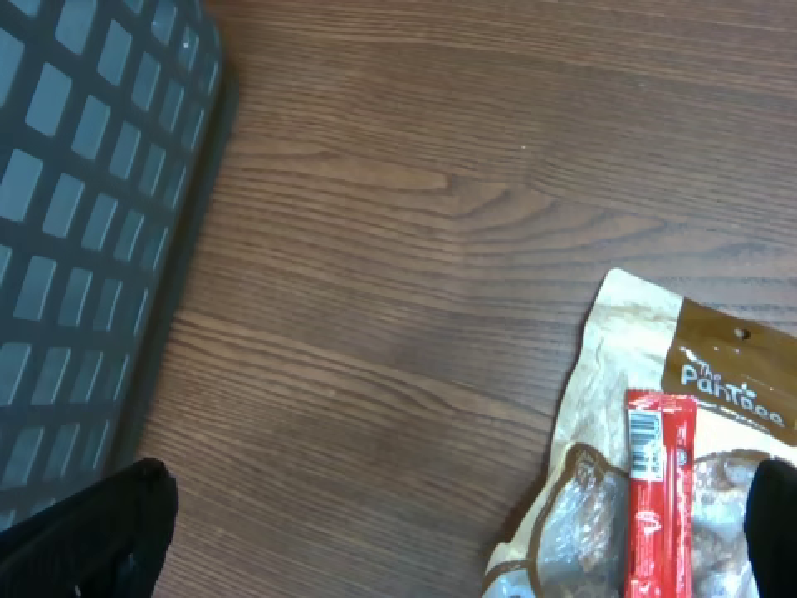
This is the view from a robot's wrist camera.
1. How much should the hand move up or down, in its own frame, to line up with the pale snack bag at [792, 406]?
down: 3.7 in
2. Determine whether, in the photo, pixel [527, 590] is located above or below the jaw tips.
below
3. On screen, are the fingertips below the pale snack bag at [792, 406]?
yes
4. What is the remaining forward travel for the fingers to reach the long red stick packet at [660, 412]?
around 5.6 in
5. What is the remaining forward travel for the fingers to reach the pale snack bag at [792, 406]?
around 5.8 in
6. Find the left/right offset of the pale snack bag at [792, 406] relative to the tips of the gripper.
right: 6.7 in
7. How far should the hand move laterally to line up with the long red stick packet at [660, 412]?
right: 4.0 in
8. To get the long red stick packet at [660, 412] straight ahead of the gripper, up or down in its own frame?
down
